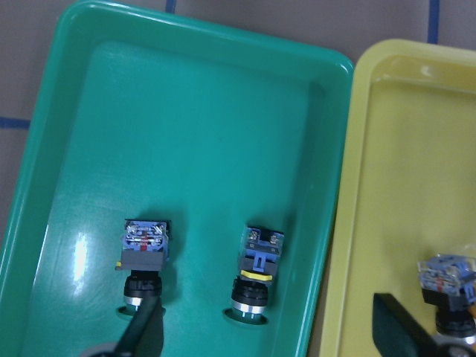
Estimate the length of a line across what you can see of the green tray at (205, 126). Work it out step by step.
Actual size: about 24.9 cm
Opposite edges: (22, 171), (328, 234)
Size in the image = sqrt((328 - 22)^2 + (234 - 171)^2) = 312 px
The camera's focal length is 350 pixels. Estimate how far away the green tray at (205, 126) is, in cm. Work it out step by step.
Distance from the camera = focal length * actual size / size in the image = 350 * 24.9 / 312 = 27.9 cm
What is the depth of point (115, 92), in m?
0.30
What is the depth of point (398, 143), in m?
0.31
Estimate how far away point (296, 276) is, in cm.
29.2
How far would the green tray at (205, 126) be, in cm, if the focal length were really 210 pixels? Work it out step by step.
Distance from the camera = focal length * actual size / size in the image = 210 * 24.9 / 312 = 16.8 cm
